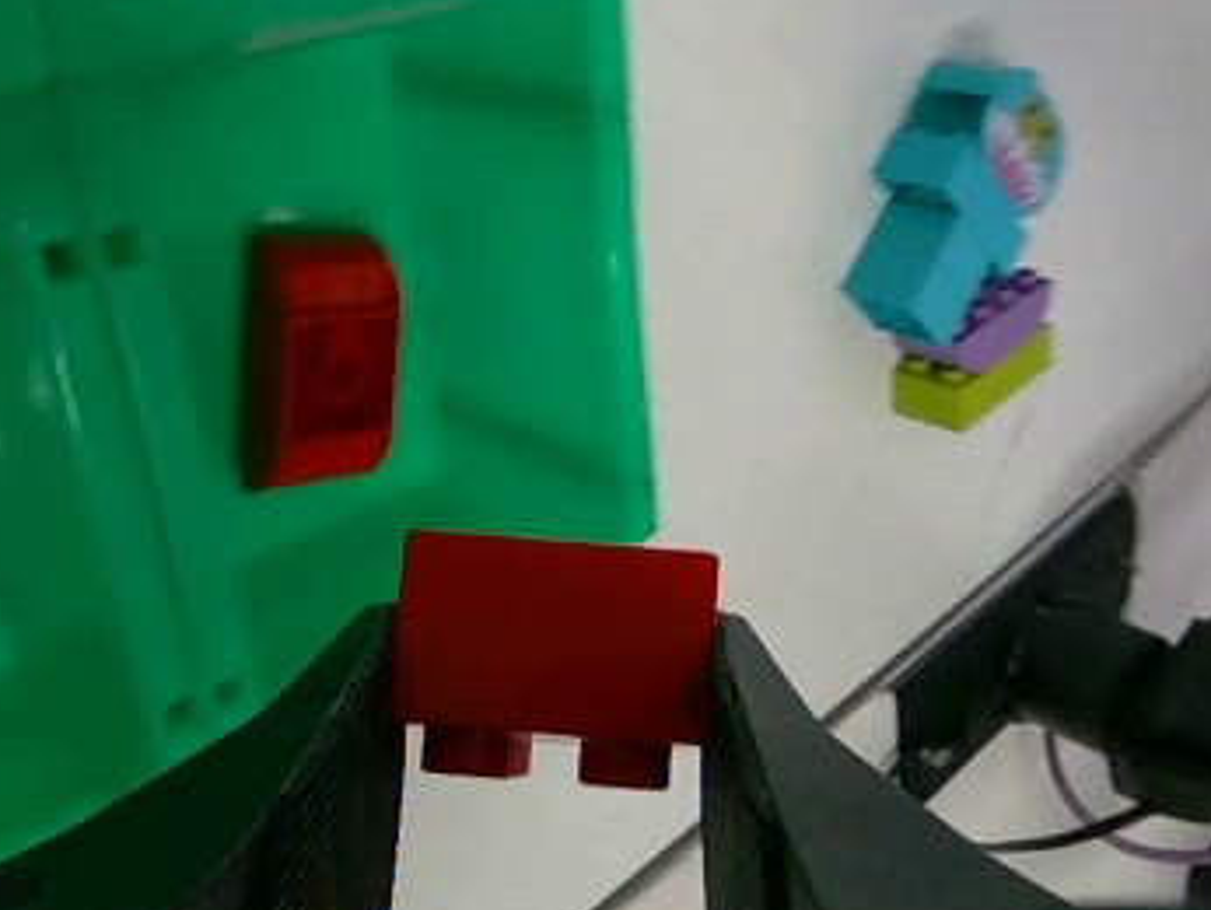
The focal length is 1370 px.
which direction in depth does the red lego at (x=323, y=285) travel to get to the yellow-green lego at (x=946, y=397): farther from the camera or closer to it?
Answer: Farther.
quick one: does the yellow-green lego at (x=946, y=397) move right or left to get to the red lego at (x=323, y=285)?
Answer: Left.
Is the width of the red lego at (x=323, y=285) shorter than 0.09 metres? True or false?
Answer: True.
